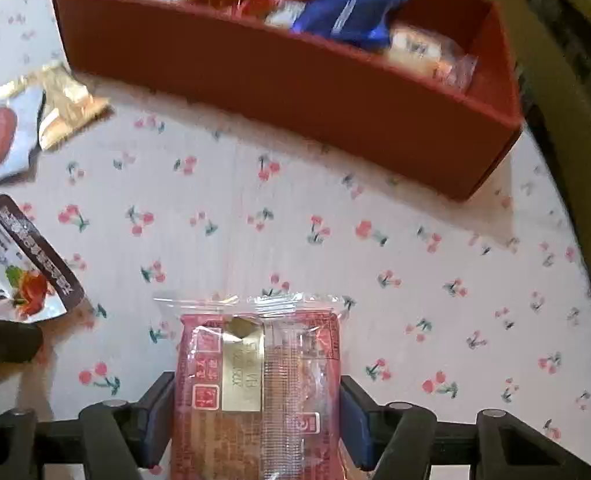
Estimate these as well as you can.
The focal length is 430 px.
So which is further, point 546,353 or point 564,266?

point 564,266

Okay, point 456,20 versus point 337,367: which one's closer to the camera?

point 337,367

Distance, point 564,266 to point 456,20 in m? Round it.

0.22 m

How far into the scene is point 451,112, counting from the camera in m? Round it.

0.20 m

From the camera, how far is point 513,118 in m? Round it.

0.20 m

